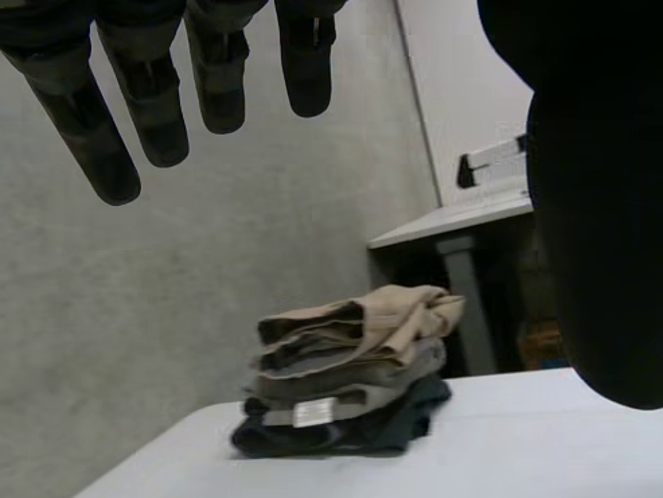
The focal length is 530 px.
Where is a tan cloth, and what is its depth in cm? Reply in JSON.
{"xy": [378, 325], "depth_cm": 57.7}
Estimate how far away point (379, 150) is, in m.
2.030
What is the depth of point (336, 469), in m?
0.579
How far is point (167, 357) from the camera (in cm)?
91.6
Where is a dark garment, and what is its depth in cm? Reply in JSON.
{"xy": [390, 428], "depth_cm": 58.0}
